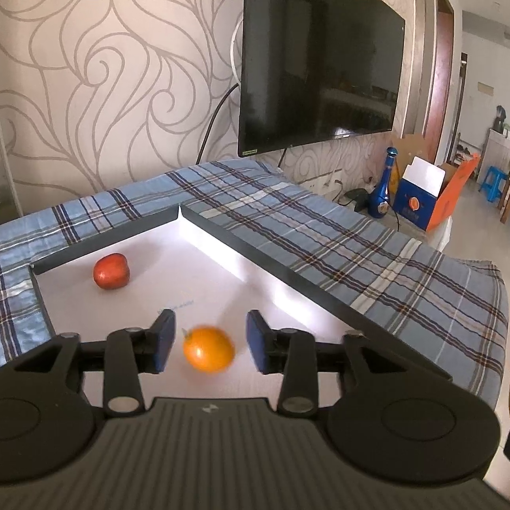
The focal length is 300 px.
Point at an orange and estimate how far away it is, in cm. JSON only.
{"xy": [208, 348], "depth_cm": 18.3}
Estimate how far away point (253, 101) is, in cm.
54.9
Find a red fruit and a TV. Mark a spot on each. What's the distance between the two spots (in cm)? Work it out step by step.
Red fruit: at (112, 273), depth ≈ 24.9 cm
TV: at (320, 68), depth ≈ 61.5 cm
Difference in the image plane ≈ 60.5 cm
Depth difference = 61.5 - 24.9 = 36.6 cm
Straight-line distance = sqrt(difference in the image plane^2 + depth difference^2) = sqrt(60.5^2 + 36.6^2) = 70.7 cm
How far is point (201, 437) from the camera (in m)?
0.047
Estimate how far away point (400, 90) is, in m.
1.152
